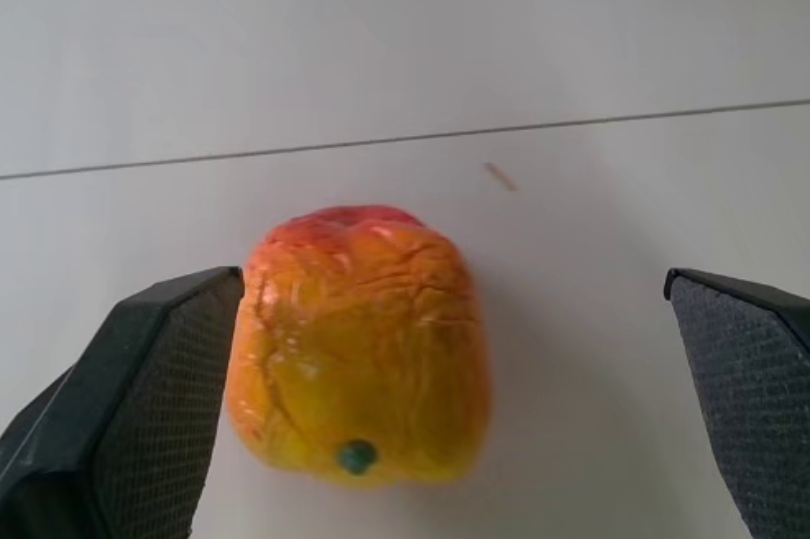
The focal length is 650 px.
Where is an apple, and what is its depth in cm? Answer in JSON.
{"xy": [358, 345], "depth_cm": 11.5}
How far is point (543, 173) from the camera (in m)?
0.177
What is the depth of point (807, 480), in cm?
6.8
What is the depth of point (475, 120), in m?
0.187
